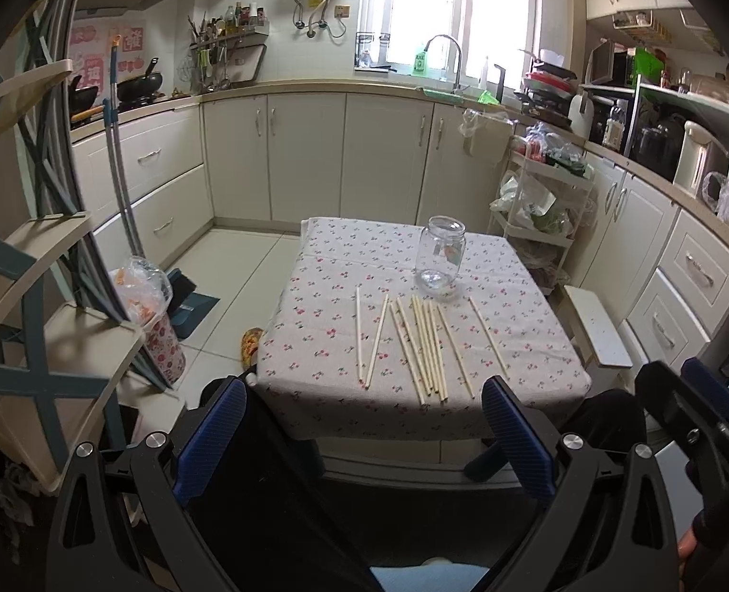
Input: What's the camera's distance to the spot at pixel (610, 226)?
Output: Roughly 831 mm
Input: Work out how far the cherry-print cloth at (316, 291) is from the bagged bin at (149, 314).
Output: Roughly 505 mm
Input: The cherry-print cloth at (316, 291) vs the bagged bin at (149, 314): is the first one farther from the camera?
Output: Nope
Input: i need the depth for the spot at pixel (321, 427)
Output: Roughly 369 mm
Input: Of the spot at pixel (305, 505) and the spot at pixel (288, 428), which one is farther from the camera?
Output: The spot at pixel (288, 428)
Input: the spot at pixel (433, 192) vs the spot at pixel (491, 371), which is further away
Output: The spot at pixel (433, 192)
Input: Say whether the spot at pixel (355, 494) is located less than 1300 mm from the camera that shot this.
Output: Yep
